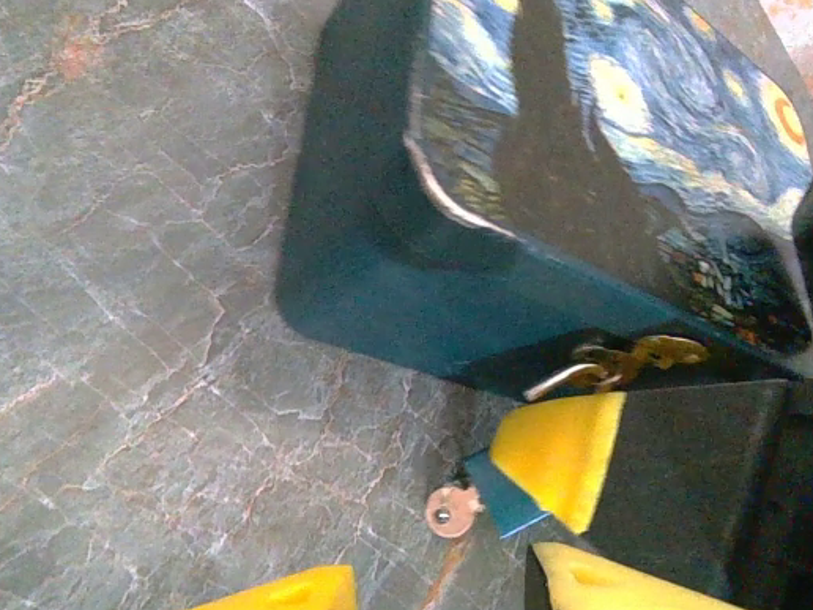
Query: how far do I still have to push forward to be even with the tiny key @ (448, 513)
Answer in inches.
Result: ~2.8 inches
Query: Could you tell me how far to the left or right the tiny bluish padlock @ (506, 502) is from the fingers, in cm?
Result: Right 1.9 centimeters
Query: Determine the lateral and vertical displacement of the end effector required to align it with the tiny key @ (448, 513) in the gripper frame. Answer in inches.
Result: Right 0.1 inches; down 1.9 inches
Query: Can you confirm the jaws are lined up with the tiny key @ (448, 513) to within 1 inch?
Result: No
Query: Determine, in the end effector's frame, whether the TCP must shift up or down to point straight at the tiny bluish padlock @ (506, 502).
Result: Down
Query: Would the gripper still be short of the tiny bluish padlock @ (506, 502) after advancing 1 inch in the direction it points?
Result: Yes
